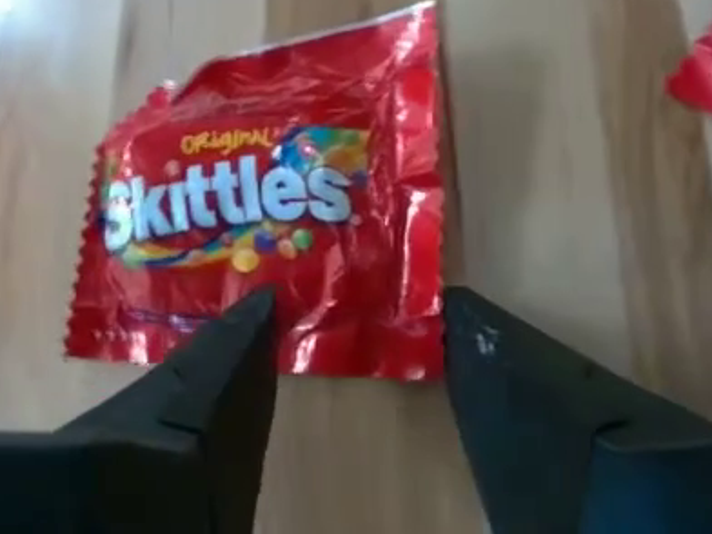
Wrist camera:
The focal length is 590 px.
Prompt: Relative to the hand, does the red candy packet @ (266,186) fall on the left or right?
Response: Left.

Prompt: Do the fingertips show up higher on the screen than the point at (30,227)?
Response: No.

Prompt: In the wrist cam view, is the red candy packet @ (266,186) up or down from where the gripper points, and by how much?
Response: 2.1 cm up.

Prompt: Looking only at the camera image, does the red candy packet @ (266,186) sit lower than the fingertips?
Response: No.

